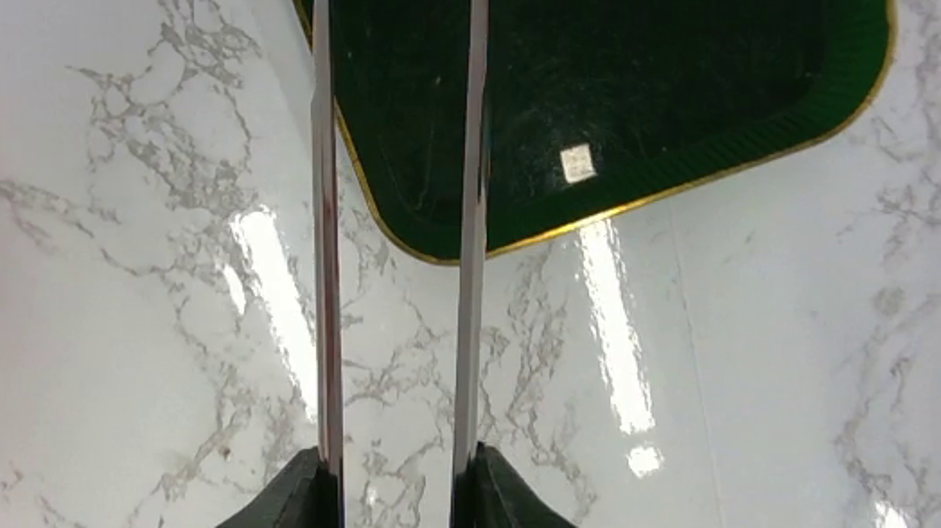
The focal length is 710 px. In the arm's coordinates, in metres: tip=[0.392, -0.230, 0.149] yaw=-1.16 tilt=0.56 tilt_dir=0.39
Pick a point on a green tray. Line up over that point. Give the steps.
Green tray: pixel (659, 63)
Going straight down, the gripper lands at: (398, 306)
Error right in the image ≈ 0.094 m
Error up in the image ≈ 0.089 m
Image right, in the arm's axes = (cos(yaw), sin(yaw)) = (cos(-1.16), sin(-1.16)) = (0.399, -0.917)
Image up, in the arm's axes = (-sin(yaw), cos(yaw)) = (0.917, 0.399)
Move = error right * image right + error up * image up = 0.094 * (0.399, -0.917) + 0.089 * (0.917, 0.399) = (0.119, -0.051) m
New position = tip + move = (0.392, -0.230) + (0.119, -0.051) = (0.511, -0.281) m
Distance to move = sqrt(0.119^2 + (-0.051)^2) = 0.129 m
Lined up to begin with (within 0.02 m)? 0.129 >= 0.02, so no
